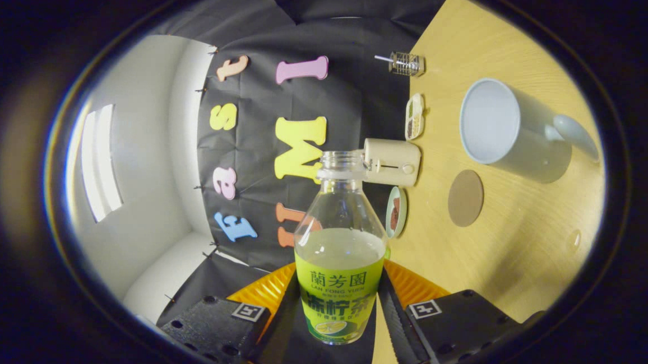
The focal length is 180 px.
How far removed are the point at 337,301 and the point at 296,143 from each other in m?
0.848

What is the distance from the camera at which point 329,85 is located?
2.372 ft

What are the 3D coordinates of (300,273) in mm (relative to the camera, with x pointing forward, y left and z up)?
(104, 17, -68)

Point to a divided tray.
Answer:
(414, 116)

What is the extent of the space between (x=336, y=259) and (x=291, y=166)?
2.796ft

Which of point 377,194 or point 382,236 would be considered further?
point 377,194

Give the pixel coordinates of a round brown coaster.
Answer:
[465, 197]

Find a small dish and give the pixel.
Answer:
[396,210]

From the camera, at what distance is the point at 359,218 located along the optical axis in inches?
4.06

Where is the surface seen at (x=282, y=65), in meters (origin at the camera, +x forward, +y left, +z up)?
(0.738, 0.235, 0.708)

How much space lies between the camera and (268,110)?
856mm

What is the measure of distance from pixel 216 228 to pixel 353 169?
1558mm

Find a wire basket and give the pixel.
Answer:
(406, 64)

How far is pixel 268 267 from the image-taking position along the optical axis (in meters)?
1.221

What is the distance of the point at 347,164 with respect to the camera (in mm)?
106

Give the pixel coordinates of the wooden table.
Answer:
(514,274)

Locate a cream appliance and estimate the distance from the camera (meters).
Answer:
(392, 161), 0.477 meters

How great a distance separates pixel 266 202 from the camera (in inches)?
40.32

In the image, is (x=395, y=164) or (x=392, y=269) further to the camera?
(x=395, y=164)

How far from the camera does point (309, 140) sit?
0.845 m

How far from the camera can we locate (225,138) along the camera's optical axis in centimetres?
98.7

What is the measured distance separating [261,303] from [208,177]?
4.439ft

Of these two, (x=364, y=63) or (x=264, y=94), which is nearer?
(x=364, y=63)
